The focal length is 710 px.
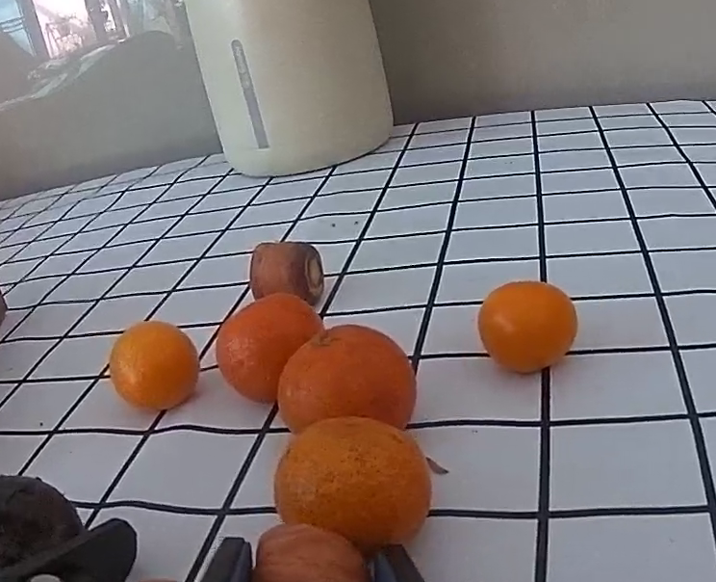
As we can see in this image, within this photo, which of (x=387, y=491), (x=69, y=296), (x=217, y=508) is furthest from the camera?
(x=69, y=296)

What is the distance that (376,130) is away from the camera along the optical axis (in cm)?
51.9

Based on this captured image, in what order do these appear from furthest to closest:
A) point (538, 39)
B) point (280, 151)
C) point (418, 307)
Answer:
point (538, 39), point (280, 151), point (418, 307)

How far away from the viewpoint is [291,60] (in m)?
0.471

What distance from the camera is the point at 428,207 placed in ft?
1.310

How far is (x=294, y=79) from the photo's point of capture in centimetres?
47.7

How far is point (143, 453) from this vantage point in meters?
0.241

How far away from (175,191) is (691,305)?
402 millimetres

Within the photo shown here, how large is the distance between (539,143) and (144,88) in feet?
1.240

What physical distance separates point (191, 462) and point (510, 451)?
0.343 feet

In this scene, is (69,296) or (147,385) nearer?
(147,385)

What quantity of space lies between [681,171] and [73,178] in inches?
22.87

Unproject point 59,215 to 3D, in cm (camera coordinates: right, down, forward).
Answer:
(-25.1, -7.0, 57.3)

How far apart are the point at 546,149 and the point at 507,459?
30.0cm

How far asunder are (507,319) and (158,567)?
0.133 m

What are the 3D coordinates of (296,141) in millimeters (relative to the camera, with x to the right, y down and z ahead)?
(-41, -105, 494)

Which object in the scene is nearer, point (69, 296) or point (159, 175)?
point (69, 296)

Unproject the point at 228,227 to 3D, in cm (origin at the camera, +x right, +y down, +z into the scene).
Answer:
(-7.9, -4.0, 44.0)

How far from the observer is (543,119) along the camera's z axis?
1.718 feet

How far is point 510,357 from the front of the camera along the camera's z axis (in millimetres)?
232

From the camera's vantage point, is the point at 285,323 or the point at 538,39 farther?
the point at 538,39

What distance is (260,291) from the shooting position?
307 mm

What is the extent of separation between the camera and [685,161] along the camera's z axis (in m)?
0.400
